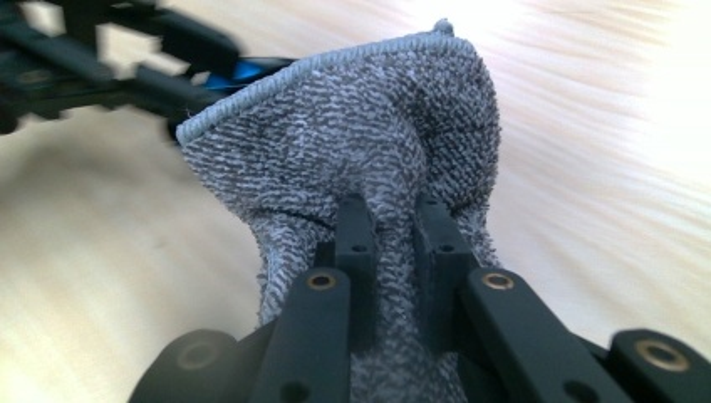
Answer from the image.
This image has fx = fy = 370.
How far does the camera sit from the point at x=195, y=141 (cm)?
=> 8.4 cm
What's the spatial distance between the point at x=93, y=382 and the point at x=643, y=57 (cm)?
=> 31.3 cm
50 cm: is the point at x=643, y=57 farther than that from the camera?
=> no
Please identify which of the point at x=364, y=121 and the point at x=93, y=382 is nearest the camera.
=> the point at x=364, y=121
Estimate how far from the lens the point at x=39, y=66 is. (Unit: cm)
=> 13.6 cm
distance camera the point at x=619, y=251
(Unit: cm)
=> 15.0 cm
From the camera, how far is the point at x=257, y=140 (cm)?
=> 8.4 cm
